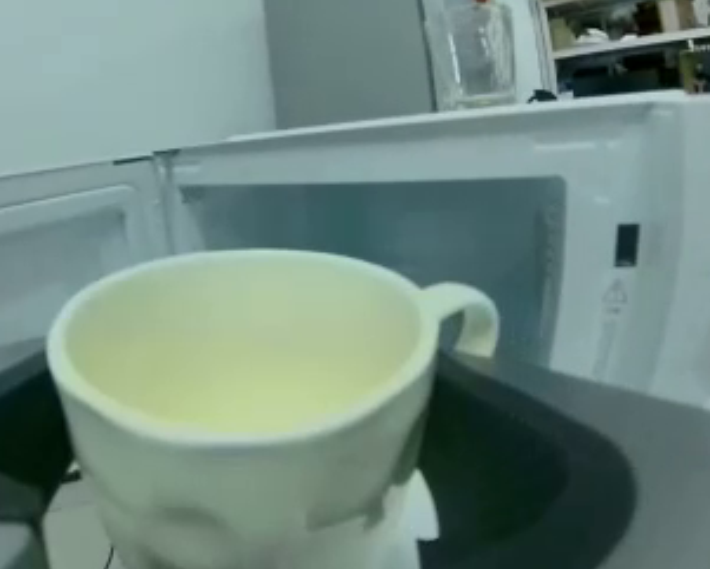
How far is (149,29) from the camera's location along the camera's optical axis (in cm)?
67.4

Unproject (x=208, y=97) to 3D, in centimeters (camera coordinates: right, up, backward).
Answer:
(-40.6, 52.4, -86.1)

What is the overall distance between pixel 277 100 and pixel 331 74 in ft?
0.724

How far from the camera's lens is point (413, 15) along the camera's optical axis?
62.2cm

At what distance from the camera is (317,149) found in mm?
207

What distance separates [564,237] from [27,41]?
3.487 feet

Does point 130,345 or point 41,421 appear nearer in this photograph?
point 41,421

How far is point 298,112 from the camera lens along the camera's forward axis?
2.978 ft

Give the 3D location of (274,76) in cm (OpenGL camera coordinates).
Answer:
(-21.2, 59.7, -89.9)

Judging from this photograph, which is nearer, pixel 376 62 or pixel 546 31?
pixel 376 62

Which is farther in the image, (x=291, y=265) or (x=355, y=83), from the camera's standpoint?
(x=355, y=83)

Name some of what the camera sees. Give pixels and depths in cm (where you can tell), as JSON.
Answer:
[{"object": "grey fridge", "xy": [383, 24], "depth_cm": 66.6}, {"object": "cup", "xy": [237, 437]}]

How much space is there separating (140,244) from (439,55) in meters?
0.290

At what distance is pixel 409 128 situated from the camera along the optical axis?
18.3cm

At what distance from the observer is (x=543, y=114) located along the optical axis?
0.522 ft

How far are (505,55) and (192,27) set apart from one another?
37.27 inches

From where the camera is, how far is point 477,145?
0.177 meters

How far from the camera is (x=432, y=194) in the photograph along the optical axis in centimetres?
43.4
